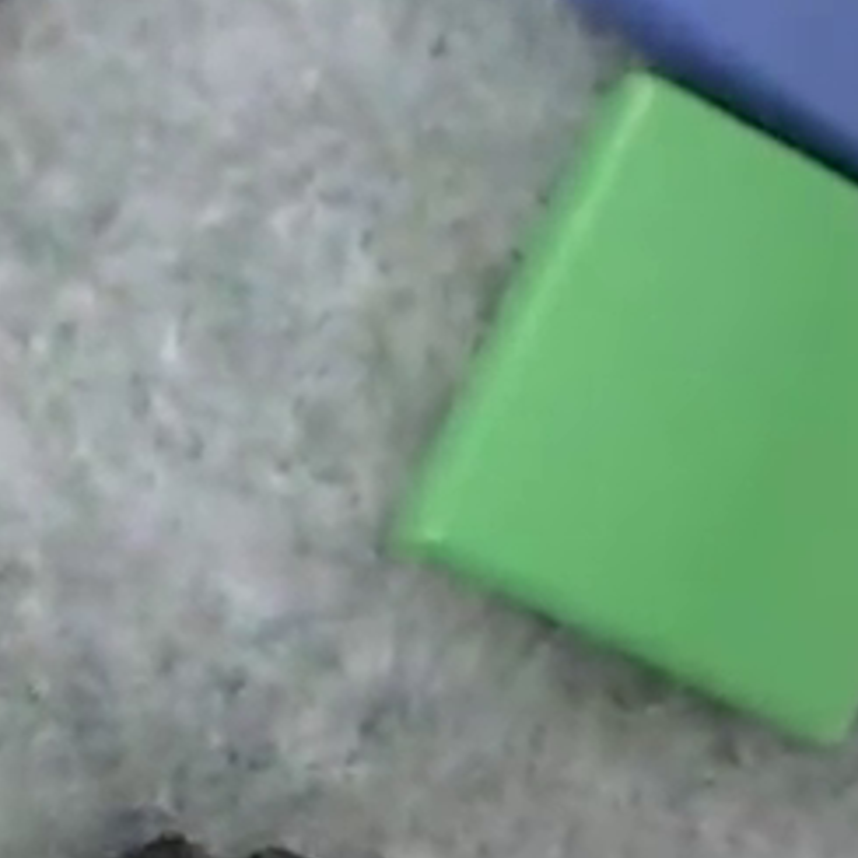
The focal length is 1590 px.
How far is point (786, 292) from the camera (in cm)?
11.0
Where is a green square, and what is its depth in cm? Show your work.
Pixel: (730, 421)
Endpoints: (610, 644), (848, 183)
Apparent span = √((848 - 610)² + (644 - 183)²) = 519 px
Physical span ≈ 3.5 cm
Distance from the camera = focal length × physical span / apparent span = 1590 × 3.5 / 519 = 10.7 cm
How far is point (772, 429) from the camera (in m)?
0.112
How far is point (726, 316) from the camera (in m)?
0.110
